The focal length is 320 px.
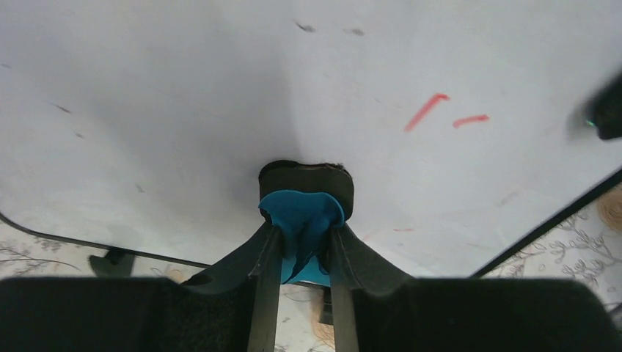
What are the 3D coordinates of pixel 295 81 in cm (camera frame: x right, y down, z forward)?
(-0.5, -3.2, 10.3)

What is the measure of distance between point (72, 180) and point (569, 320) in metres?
0.188

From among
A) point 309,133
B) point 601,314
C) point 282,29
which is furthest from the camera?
point 309,133

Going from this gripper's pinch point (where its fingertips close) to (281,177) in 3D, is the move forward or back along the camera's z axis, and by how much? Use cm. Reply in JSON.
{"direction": "back", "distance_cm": 2.9}

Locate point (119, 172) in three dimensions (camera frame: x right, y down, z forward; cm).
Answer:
(-8.9, -0.3, 14.5)

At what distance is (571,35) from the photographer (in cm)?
8.8

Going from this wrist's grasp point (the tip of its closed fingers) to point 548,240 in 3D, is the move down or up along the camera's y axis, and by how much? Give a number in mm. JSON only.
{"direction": "down", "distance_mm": 32}

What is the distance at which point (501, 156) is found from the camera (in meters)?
0.125

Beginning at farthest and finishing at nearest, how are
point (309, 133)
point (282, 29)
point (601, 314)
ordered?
1. point (309, 133)
2. point (282, 29)
3. point (601, 314)

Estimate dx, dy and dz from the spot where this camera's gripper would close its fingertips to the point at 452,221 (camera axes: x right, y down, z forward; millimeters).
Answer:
(72, 1, 6)

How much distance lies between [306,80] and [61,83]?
8.7cm

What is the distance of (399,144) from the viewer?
118 millimetres

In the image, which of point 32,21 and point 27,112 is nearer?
point 32,21

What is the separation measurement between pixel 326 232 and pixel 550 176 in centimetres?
9.5

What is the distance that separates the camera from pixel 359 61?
0.097 metres

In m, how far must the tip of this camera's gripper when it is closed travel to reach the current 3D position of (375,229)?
0.038

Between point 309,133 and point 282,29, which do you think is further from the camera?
point 309,133

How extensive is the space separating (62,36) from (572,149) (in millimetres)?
180

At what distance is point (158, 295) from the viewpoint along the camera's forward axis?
34mm

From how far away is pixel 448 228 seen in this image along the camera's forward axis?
159 millimetres

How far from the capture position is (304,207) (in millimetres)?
115

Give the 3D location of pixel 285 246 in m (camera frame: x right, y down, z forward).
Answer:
(-0.010, 0.027, 0.124)

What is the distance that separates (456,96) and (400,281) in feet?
0.218

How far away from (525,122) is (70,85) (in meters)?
0.162

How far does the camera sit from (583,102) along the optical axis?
0.337 ft

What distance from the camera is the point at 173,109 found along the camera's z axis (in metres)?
0.115
